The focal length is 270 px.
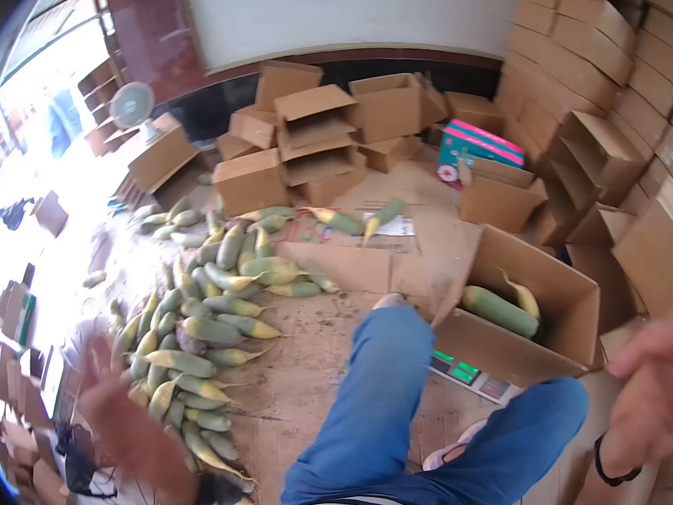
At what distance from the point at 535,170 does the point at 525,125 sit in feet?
0.769

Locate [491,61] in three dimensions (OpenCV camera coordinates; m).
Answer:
(0.787, -1.020, 1.001)

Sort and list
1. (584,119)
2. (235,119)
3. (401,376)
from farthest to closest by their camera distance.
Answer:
(235,119) → (584,119) → (401,376)

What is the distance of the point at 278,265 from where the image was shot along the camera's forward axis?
0.825m

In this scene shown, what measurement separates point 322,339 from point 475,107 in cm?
126.6

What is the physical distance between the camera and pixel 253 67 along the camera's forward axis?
129.8 cm

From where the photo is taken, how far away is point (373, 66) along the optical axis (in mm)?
1123

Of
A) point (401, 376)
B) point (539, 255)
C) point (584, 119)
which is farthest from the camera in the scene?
point (584, 119)

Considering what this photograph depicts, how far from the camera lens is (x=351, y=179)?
115.0cm

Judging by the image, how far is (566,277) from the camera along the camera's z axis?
450 millimetres

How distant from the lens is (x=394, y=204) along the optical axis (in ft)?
3.429

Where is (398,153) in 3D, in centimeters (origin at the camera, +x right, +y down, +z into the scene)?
(27.8, -45.6, 117.2)

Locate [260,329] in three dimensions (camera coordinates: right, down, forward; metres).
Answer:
(-0.235, 0.234, 0.797)

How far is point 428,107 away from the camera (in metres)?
1.086

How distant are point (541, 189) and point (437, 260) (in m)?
0.524

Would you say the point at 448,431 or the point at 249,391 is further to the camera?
the point at 249,391

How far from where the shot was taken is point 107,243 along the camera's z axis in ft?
3.667

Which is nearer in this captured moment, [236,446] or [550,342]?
[550,342]

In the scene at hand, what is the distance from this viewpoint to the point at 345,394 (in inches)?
13.87

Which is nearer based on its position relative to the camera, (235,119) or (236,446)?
(236,446)

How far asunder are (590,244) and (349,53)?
1297mm

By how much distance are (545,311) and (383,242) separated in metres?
0.606

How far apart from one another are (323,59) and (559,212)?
125.7cm
